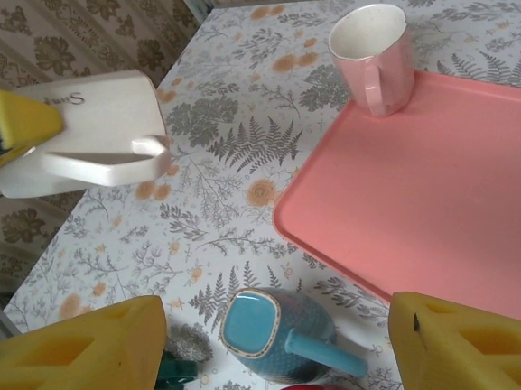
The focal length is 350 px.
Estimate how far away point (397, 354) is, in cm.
9.0
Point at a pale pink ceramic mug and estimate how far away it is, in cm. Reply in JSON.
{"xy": [369, 41], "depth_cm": 40.2}
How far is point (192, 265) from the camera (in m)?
0.453
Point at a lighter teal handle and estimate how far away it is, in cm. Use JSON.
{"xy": [301, 345], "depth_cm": 26.6}
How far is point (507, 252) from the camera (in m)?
0.312
